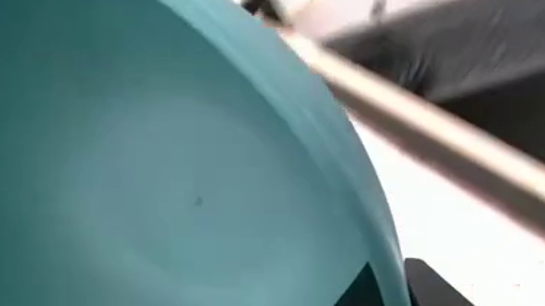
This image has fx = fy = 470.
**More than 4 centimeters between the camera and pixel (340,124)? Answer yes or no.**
Yes

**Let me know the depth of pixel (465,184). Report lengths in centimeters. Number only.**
38.8

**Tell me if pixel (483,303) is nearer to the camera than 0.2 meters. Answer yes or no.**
No

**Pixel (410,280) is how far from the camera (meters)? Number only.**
0.084

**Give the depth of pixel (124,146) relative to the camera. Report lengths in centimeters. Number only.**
14.4

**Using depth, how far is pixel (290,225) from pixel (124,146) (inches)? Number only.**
2.2

